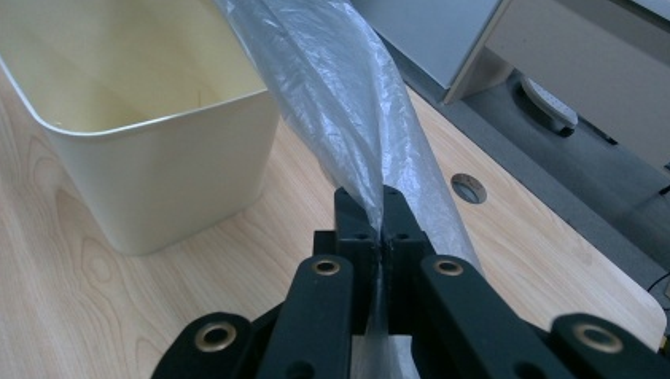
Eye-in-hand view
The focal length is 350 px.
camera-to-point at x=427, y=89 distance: 1.673 m.
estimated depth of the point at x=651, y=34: 1.051 m.
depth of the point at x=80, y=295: 0.253 m.
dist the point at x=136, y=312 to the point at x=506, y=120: 1.835 m.
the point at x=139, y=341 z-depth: 0.244 m.
